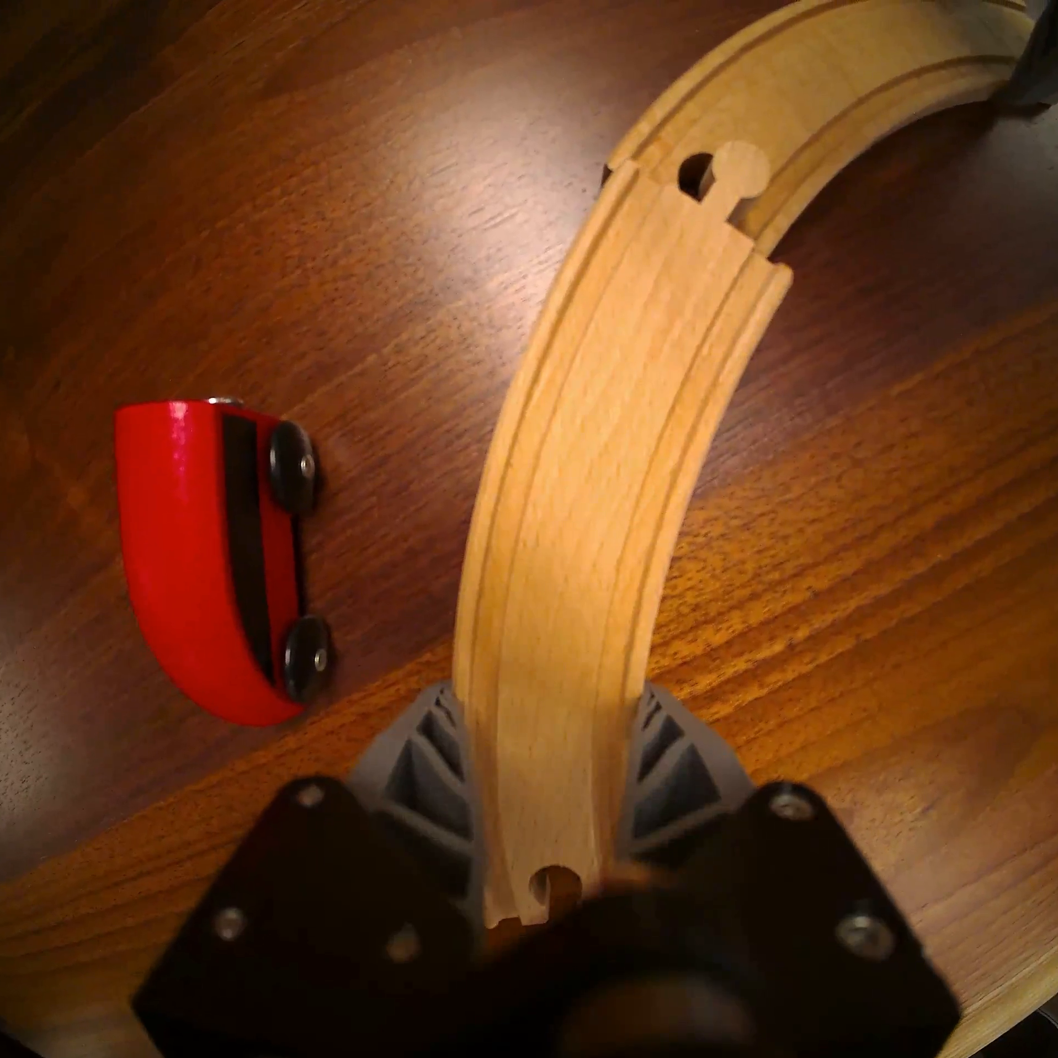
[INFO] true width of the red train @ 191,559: 0.04 m
